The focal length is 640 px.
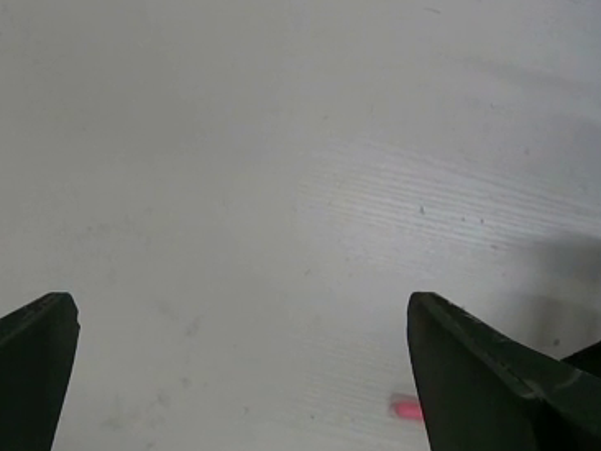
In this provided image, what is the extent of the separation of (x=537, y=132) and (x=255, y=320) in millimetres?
243

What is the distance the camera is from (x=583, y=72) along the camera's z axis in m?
0.48

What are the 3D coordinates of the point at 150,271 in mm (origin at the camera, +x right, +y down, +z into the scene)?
(-100, 31, 423)

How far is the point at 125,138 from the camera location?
433mm

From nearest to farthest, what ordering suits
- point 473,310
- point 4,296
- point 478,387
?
1. point 478,387
2. point 4,296
3. point 473,310

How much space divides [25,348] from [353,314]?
13.19 inches

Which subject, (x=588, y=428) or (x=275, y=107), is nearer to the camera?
(x=588, y=428)

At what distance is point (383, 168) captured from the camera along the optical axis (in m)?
0.45

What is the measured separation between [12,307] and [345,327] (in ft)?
0.73

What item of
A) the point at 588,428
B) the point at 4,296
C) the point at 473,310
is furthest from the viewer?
the point at 473,310

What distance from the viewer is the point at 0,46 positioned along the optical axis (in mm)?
431

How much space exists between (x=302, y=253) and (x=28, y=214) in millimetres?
186

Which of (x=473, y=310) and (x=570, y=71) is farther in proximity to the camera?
(x=570, y=71)

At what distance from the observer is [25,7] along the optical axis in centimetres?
43.6

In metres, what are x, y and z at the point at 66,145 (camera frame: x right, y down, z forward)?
(-0.159, -0.055, 0.427)

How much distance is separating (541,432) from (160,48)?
1.359ft

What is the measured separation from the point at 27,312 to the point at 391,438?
0.35 meters

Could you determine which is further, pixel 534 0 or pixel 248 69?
pixel 534 0

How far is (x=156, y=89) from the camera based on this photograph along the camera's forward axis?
1.444 ft

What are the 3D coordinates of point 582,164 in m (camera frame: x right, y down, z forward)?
(0.202, -0.043, 0.472)

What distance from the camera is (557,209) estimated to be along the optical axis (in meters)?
0.47

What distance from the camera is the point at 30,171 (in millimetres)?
422

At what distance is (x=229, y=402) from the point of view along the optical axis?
16.49 inches
